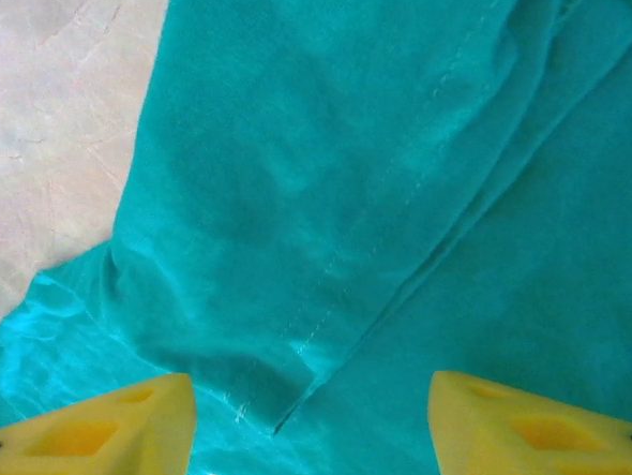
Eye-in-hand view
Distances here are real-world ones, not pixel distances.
direct distance the point at column 301, row 431–the point at column 255, row 35: 118 millimeters.
the point at column 192, row 271 camera distance: 110 millimeters.
range to the point at column 227, row 40: 84 millimeters.
the point at column 584, row 417 range from camera: 69 millimeters.
farther item, the point at column 301, row 431 vs the point at column 255, row 35: The point at column 301, row 431.
3D dist the point at column 584, row 417 to the point at column 192, row 271: 89 millimeters.
viewer distance to the point at column 479, row 20: 66 millimeters.
the point at column 581, row 171 depth value: 72 millimeters.
